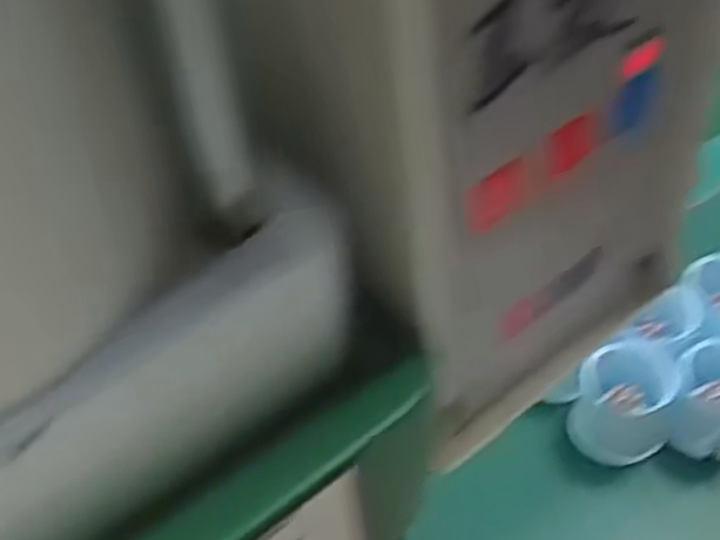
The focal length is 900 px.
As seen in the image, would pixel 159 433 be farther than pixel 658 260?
No

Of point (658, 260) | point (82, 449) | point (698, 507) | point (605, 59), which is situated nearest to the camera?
point (82, 449)

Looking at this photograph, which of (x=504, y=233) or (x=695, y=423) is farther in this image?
(x=695, y=423)

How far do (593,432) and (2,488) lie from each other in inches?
18.58

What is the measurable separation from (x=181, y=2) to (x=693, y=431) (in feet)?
1.642

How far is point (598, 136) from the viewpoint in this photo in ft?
0.567

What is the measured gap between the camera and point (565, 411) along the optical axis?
0.563 metres

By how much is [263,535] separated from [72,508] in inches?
1.18

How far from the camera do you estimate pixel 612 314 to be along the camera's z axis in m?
0.221

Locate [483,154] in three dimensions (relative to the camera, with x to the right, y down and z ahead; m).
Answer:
(0.021, -0.019, 0.152)

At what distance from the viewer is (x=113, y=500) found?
14.5cm

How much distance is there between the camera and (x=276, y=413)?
15.8 centimetres

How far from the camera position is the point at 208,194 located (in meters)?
0.134

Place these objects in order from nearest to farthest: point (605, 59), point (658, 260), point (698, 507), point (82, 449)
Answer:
point (82, 449), point (605, 59), point (658, 260), point (698, 507)

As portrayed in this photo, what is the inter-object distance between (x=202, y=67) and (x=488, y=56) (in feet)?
0.149

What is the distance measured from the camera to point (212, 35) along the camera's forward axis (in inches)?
4.64

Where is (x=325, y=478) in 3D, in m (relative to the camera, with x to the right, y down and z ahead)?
(-0.006, 0.035, 0.150)

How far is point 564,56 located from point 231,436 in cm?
8.6

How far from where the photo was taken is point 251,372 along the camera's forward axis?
153 mm

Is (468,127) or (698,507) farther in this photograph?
(698,507)

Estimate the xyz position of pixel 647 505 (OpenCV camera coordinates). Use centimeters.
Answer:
(17.6, 14.4, 54.1)

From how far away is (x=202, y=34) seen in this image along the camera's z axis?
0.117m
